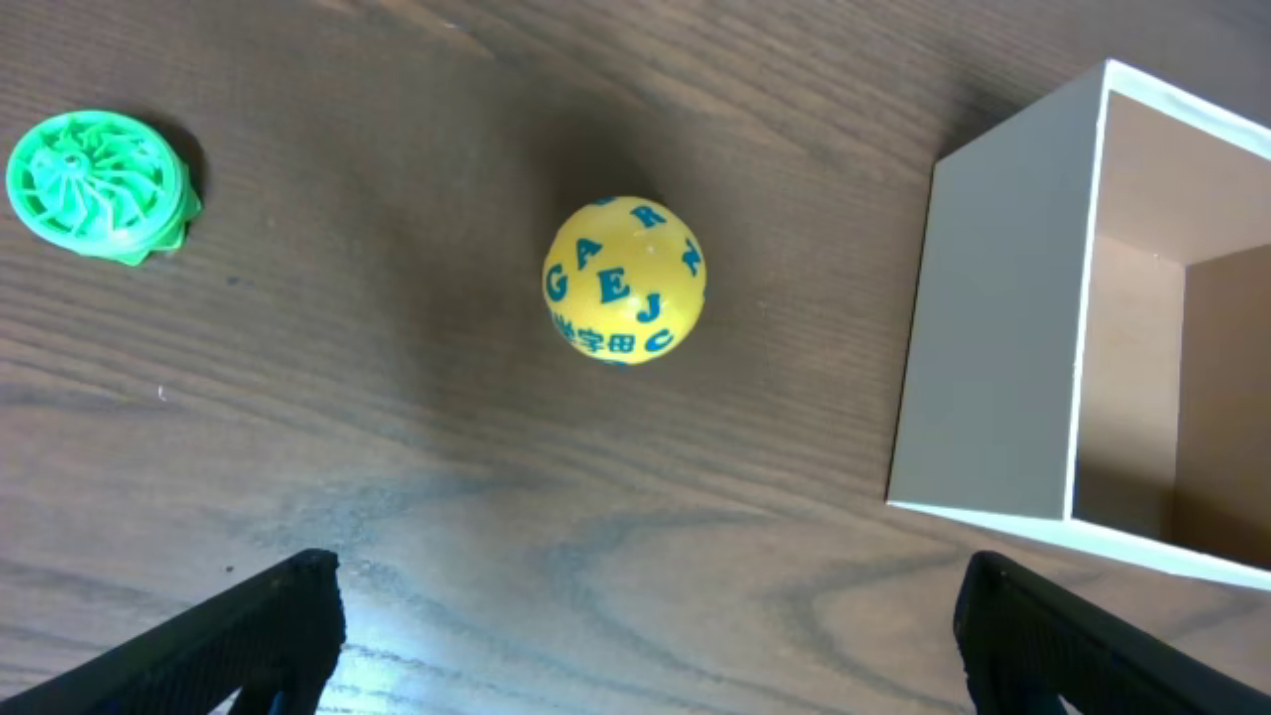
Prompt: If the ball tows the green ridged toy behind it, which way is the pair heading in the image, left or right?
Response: right

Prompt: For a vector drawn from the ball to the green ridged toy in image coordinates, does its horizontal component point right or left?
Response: left

